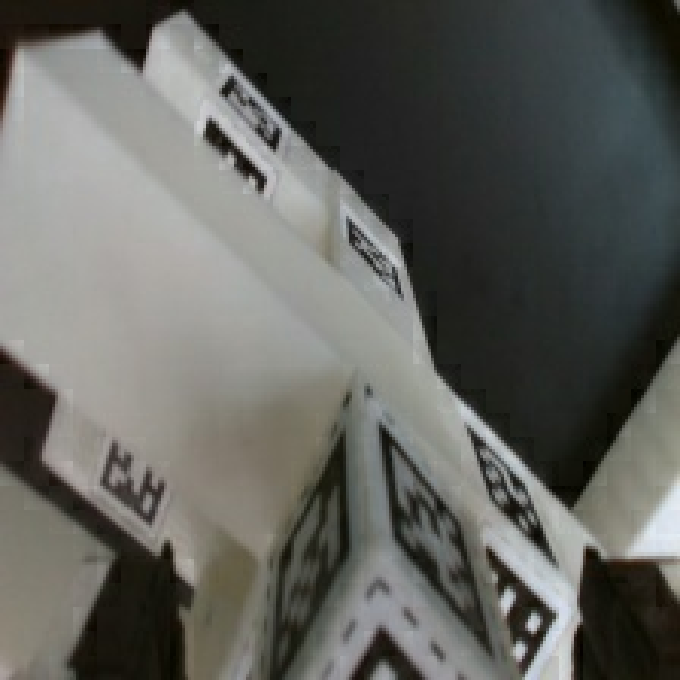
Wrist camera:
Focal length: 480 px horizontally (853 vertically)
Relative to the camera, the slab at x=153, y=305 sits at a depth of 8.8 centimeters.
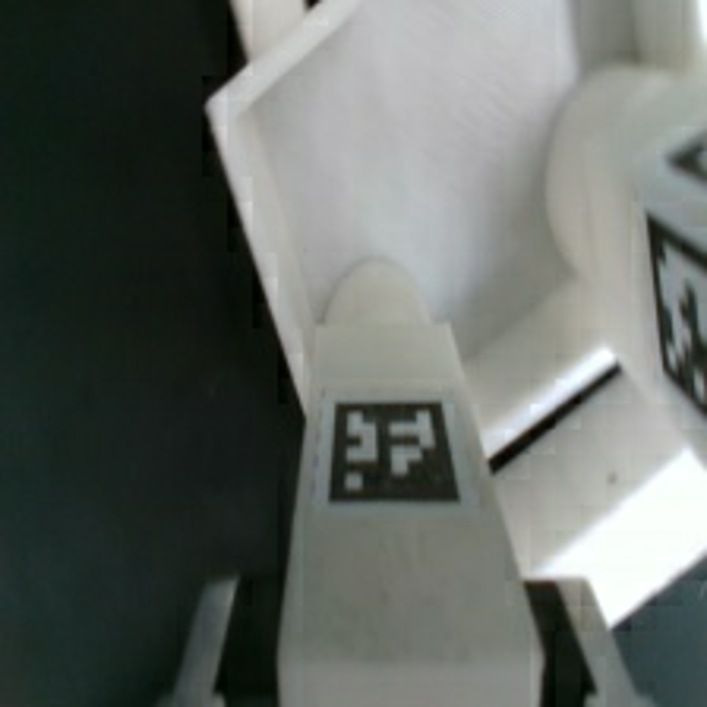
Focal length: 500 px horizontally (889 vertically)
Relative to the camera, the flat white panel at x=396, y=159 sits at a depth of 13.5 centimeters.
